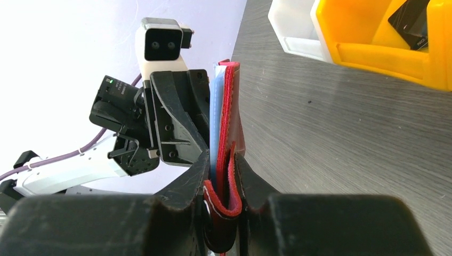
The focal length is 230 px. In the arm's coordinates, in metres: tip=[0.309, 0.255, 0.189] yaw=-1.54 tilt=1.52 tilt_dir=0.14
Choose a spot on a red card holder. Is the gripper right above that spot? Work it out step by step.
Red card holder: at (231, 138)
Where the gripper would land: (397, 189)
Error right in the picture ~ 0.036 m, ignoring height (the point only appears left of the landing spot because of the viewpoint)
Error up in the picture ~ -0.009 m, ignoring height (the point only appears above the landing spot because of the viewpoint)
Picture right, in the arm's axes = (cos(yaw), sin(yaw)) = (cos(-1.54), sin(-1.54)) = (0.031, -1.000)
Picture up, in the arm's axes = (-sin(yaw), cos(yaw)) = (1.000, 0.031)
Move = error right * picture right + error up * picture up = 0.036 * (0.031, -1.000) + (-0.009) * (1.000, 0.031) = (-0.008, -0.036) m
Target = tip + move = (0.309, 0.255) + (-0.008, -0.036) = (0.301, 0.219) m
Length of the move = sqrt((-0.008)**2 + (-0.036)**2) = 0.037 m
Lined up (within 0.02 m)? 0.037 >= 0.02, so no
